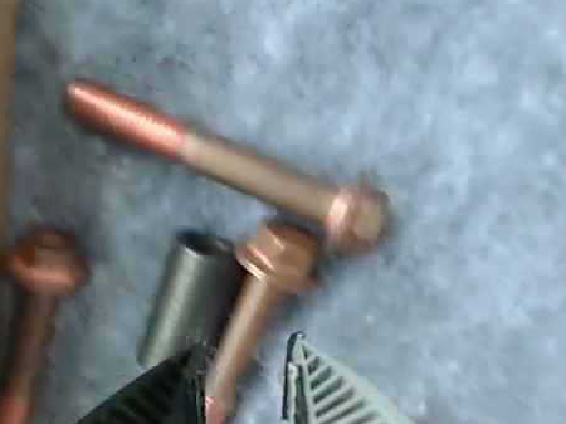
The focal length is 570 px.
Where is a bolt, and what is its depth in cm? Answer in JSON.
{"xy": [352, 213], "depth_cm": 12.1}
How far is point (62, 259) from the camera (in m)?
0.134
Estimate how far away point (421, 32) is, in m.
0.120
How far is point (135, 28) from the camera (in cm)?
12.6
